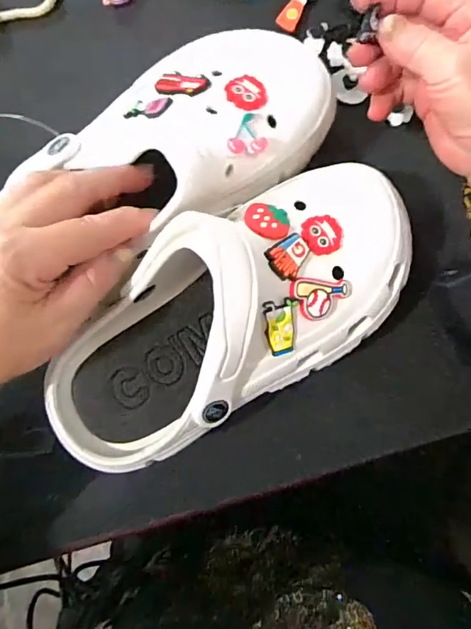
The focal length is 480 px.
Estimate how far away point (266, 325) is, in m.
0.222
